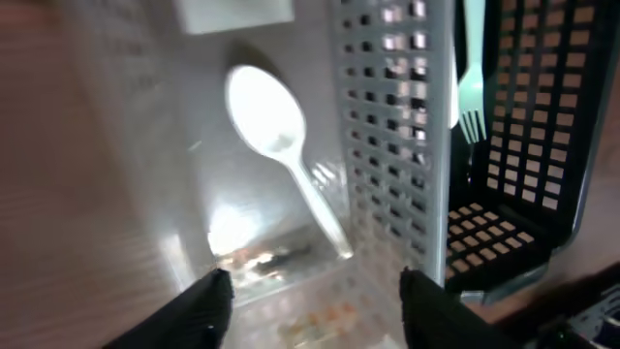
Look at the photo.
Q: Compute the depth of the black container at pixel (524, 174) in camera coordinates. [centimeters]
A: 23.5 centimeters
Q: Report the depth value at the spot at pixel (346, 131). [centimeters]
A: 21.8 centimeters
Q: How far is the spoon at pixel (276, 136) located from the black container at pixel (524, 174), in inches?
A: 7.4 inches
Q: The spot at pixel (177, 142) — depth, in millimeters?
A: 186 millimeters
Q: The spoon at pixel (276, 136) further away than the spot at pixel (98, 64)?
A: yes
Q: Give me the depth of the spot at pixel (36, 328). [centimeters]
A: 19.1 centimeters
